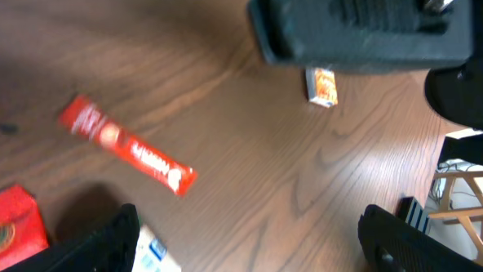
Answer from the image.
Should someone push the red stick packet at pixel <85, 120> leftward, as the camera sees it, to bring it within the gripper's reach?
no
If you stood in front of the camera, facing it, which way, left or right, would you turn your head to look straight at the red stick packet at pixel <85, 120>?
right
Suppose the image were accidentally flipped left-to-right. On which side of centre would the red pouch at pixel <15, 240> then be, left or right?
right
If the gripper moved left, as seen from its wrist camera, would that carry it toward the red pouch?
yes
Sweeping your gaze up the frame from its lower edge, which would you notice first, the red pouch or the red stick packet at pixel <85, 120>?
the red pouch
